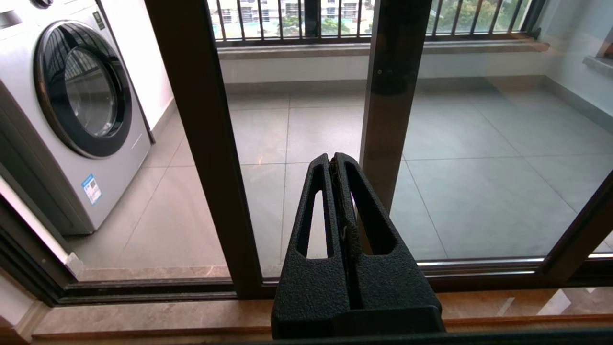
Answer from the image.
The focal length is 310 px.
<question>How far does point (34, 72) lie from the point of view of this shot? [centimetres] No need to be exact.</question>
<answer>Close to 87 centimetres.</answer>
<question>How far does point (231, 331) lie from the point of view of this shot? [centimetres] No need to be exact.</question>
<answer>Close to 86 centimetres.</answer>
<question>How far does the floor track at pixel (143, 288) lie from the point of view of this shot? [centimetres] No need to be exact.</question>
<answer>Close to 91 centimetres.</answer>
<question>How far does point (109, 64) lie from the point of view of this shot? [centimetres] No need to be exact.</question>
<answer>Close to 114 centimetres.</answer>
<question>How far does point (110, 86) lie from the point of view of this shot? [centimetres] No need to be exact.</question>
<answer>Close to 116 centimetres.</answer>
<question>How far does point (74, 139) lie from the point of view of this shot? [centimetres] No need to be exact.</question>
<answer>Close to 100 centimetres.</answer>
